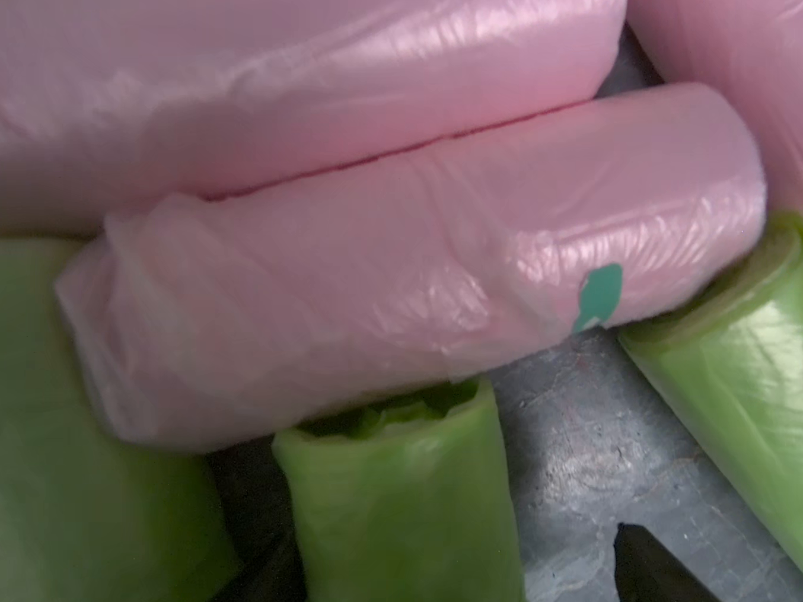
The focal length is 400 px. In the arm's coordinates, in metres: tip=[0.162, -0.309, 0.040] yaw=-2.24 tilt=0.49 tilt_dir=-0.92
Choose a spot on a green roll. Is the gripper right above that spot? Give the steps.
Green roll: at (404, 545)
Spot straight below the gripper: (461, 556)
Error right in the image ≈ -0.013 m
Error up in the image ≈ 0.013 m
Image right, in the arm's axes = (cos(yaw), sin(yaw)) = (cos(-2.24), sin(-2.24)) = (-0.620, -0.784)
Image up, in the arm's axes = (-sin(yaw), cos(yaw)) = (0.784, -0.620)
Move = error right · image right + error up · image up = -0.013 · (-0.620, -0.784) + 0.013 · (0.784, -0.620) = (0.018, 0.002) m
Target = tip + move = (0.162, -0.309) + (0.018, 0.002) = (0.180, -0.307) m
Distance to move = √(0.018² + 0.002²) = 0.018 m
Lined up (within 0.02 m)? 0.018 < 0.02, so yes
